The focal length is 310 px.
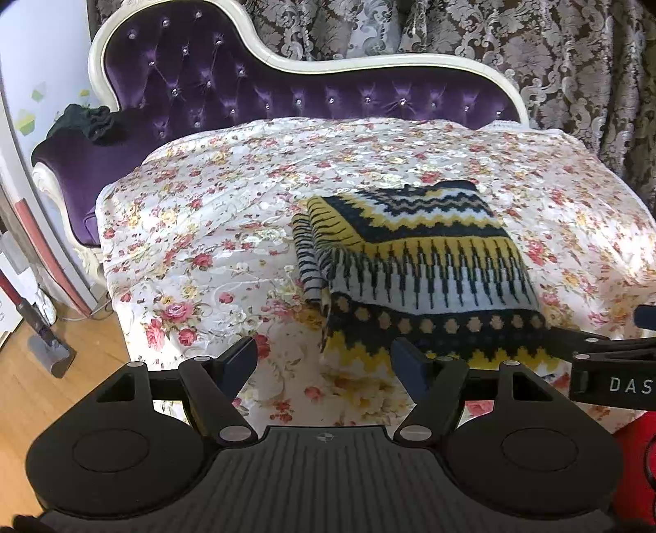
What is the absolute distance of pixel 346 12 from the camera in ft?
1.92

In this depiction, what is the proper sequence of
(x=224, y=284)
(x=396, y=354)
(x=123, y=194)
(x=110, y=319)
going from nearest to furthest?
1. (x=396, y=354)
2. (x=224, y=284)
3. (x=123, y=194)
4. (x=110, y=319)

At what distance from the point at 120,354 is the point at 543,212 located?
3.244 feet

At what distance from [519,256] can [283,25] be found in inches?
32.70

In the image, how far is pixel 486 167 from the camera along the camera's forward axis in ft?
1.59

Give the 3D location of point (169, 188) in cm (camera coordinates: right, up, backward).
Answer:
(-27.9, 15.4, -48.9)

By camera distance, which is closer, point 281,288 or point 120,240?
point 281,288

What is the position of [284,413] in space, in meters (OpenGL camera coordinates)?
(-0.025, -0.089, -0.179)

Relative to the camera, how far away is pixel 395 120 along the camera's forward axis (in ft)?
2.29

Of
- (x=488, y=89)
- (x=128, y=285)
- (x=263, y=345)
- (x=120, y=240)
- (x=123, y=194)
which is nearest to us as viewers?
(x=263, y=345)

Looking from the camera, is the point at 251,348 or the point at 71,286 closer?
the point at 251,348

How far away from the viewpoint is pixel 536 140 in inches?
24.80

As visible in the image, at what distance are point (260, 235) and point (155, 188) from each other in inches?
12.57

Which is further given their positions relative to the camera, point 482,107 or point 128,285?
point 482,107

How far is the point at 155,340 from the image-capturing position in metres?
0.21

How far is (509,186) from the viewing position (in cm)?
42.9

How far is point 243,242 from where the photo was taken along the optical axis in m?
0.32

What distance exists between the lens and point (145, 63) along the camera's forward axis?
1.888ft

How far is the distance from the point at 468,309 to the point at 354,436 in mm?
177

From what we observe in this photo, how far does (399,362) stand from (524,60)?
0.94 meters

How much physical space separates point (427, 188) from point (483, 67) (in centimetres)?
63.7

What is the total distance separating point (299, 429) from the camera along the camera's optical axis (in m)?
0.06

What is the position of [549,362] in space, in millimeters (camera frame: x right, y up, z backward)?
(158, -62, -166)
